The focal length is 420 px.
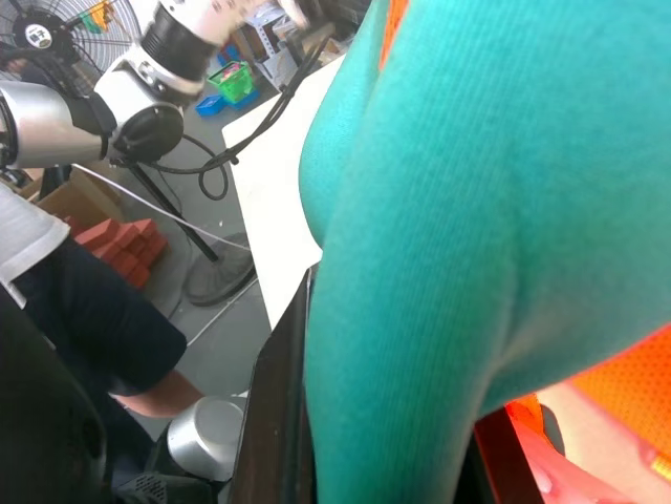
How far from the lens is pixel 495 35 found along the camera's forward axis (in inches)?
1.97

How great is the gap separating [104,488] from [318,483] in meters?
0.30

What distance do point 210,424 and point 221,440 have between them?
20 millimetres

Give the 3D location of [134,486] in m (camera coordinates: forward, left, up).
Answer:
(0.356, 0.170, -0.205)

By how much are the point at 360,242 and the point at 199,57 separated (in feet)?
1.19

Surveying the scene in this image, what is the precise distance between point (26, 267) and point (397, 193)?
0.73m

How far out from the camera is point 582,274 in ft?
0.20

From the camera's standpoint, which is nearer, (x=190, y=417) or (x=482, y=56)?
(x=482, y=56)

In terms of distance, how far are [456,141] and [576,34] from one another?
2.0 centimetres

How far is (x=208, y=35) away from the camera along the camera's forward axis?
0.34 metres

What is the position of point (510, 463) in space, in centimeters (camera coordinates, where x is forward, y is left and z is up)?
(6.1, -2.7, -3.2)

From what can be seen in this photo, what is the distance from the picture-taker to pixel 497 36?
5.0cm

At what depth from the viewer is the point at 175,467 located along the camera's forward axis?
398mm

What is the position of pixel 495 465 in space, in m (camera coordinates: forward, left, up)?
(0.061, -0.025, -0.032)

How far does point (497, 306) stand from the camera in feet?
0.18

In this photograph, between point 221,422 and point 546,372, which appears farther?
point 221,422

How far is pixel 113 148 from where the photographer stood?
36.1 centimetres

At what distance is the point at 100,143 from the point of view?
1.144ft

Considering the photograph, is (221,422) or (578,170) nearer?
(578,170)

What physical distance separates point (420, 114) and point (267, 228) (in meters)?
0.41

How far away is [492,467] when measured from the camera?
6.1cm
